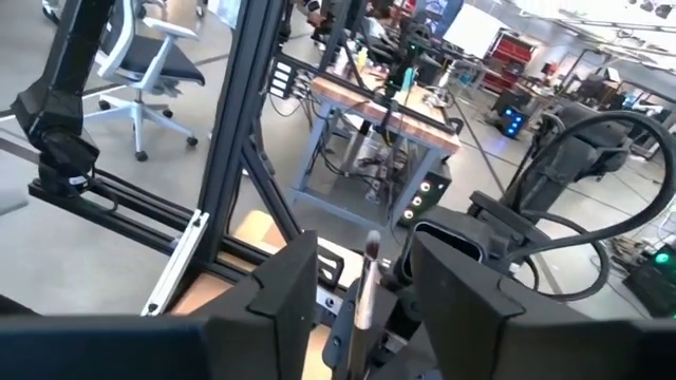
depth of the spot at pixel (281, 19)
Use centimetres. Don't use digits.

Thirty-five centimetres.

What is the depth value of the spot at pixel (332, 225) in centimetres? Don't use digits.

Two hundred two centimetres.

Depth to the spot at pixel (442, 293), please. Use centimetres. Don't use digits.

Eight centimetres.

